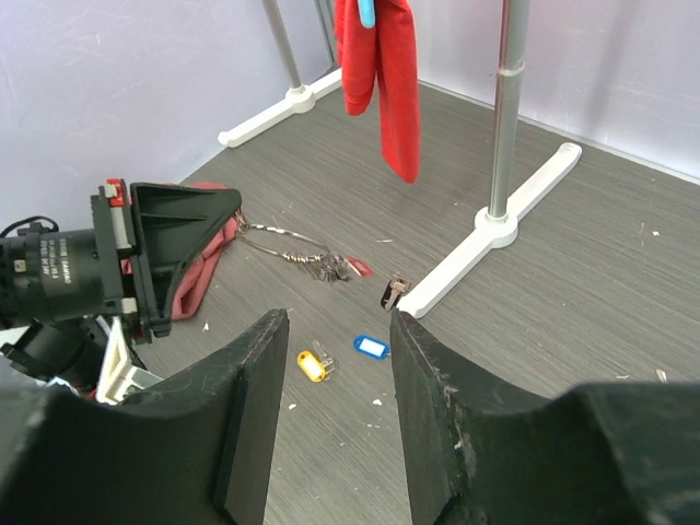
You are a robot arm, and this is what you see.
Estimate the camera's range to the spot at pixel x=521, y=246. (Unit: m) I'd say 0.585 m.
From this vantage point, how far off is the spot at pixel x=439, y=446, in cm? Estimated at 7.6 cm.
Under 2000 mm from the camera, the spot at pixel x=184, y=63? yes
